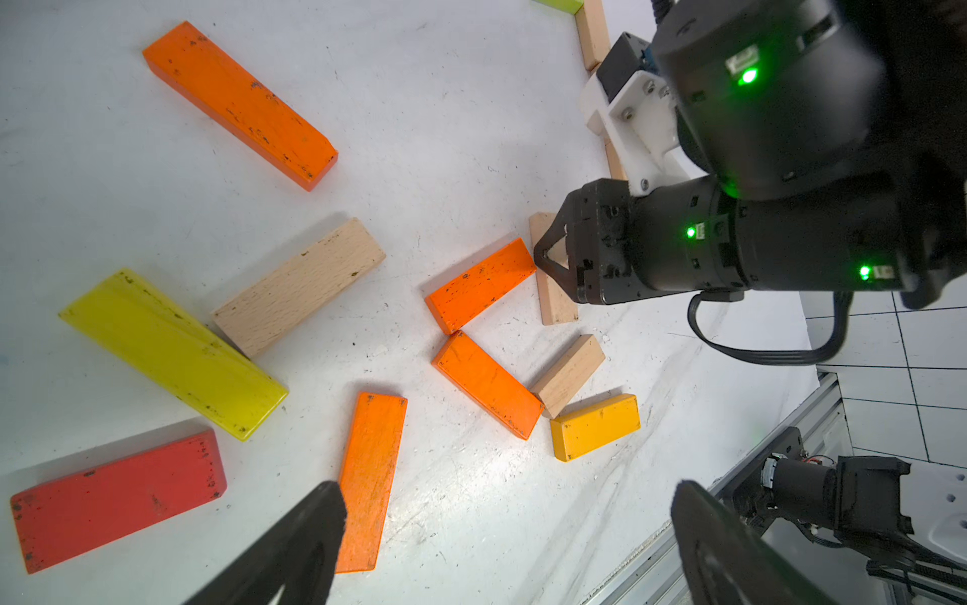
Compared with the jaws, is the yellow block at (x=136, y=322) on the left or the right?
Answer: Left
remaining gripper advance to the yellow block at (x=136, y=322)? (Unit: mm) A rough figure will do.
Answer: Around 73 mm
